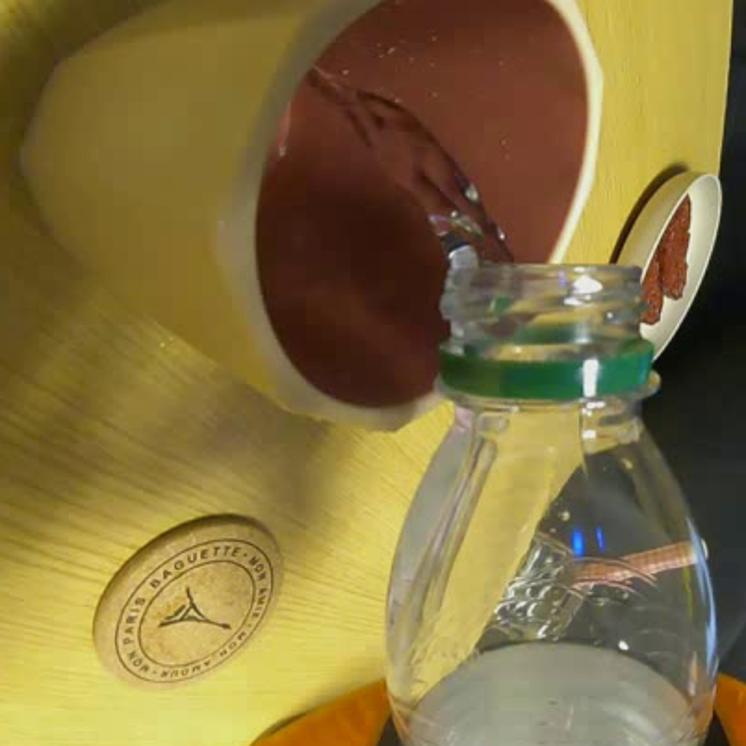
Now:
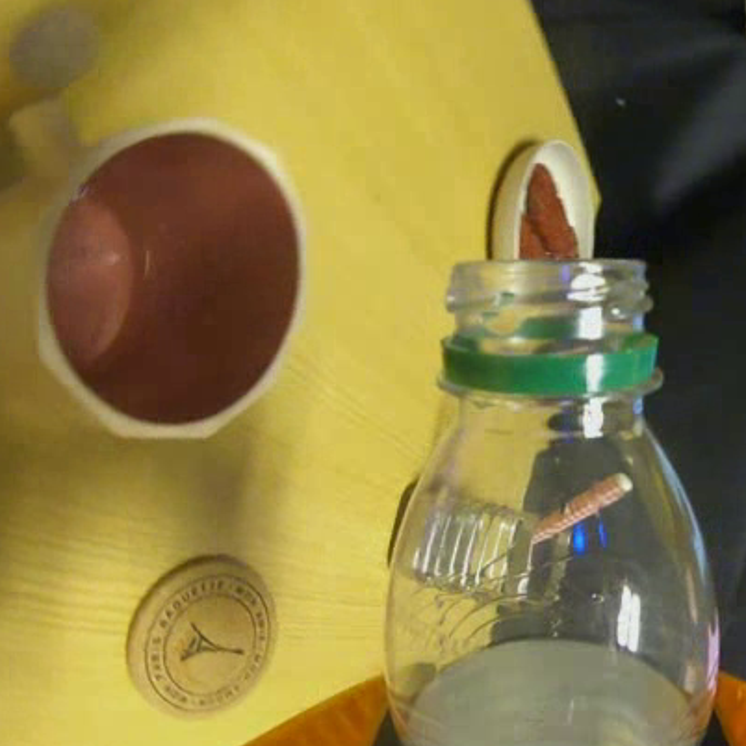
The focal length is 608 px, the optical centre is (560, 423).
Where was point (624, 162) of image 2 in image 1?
[743, 216]
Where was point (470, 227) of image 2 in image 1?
[605, 238]
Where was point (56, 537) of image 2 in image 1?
[65, 454]
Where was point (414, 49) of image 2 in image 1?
[637, 39]
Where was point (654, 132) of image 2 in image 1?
out of view
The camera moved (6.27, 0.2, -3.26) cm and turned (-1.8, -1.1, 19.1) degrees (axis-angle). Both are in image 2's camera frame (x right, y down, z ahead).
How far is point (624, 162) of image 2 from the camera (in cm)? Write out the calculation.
Same point in image 1: (743, 216)
Lens distortion: too large to triangulate
Estimated depth ~ 80.9 cm
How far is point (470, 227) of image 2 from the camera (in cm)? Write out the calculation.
Same point in image 1: (605, 238)
Lens distortion: too large to triangulate
Estimated depth ~ 48.4 cm
